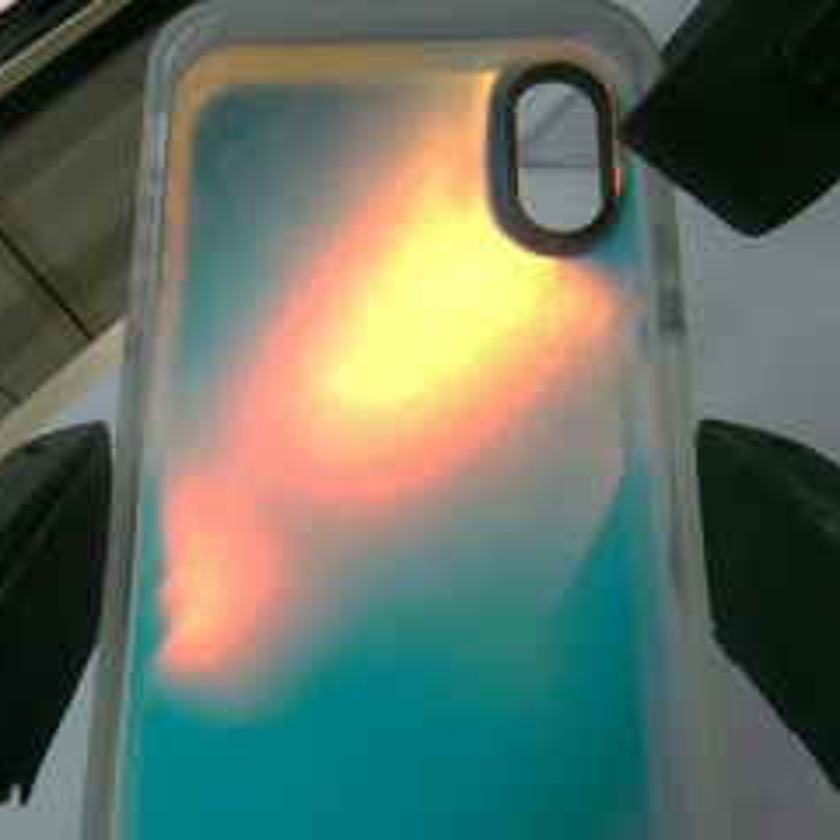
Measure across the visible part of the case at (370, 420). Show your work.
True size ≈ 6.8 cm
Edge pixels: (120, 420), (687, 420)
Apparent size = 687 − 120 = 567 px
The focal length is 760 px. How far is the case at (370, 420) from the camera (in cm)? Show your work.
Depth = focal length × true size / apparent size = 760 × 6.8 / 567 = 9.1 cm
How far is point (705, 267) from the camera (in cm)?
23.4
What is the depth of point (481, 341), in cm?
9.6
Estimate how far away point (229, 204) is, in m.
0.10
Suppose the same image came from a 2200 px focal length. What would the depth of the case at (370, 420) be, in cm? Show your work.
Depth = focal length × true size / apparent size = 2200 × 6.8 / 567 = 26.4 cm
